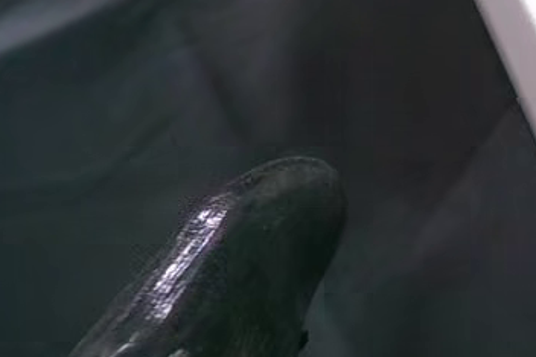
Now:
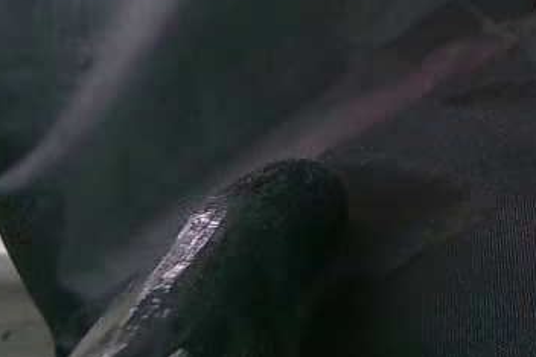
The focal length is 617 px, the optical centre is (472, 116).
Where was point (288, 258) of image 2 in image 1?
on the gripper
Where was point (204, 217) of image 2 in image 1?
on the gripper
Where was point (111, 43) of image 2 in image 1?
out of view
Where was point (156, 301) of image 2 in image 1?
on the gripper
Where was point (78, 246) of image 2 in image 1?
out of view
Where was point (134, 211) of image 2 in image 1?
out of view
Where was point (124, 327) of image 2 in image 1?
on the gripper
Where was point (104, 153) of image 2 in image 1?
out of view
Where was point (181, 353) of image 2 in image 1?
on the gripper
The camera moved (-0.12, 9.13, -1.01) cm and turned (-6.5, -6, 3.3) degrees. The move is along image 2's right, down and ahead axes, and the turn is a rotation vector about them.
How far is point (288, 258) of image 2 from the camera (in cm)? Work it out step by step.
Match in image 1: it moves with the camera, so can't triangulate
Depth ≈ 7.7 cm
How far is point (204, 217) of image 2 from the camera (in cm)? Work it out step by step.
Match in image 1: it moves with the camera, so can't triangulate
Depth ≈ 7.4 cm
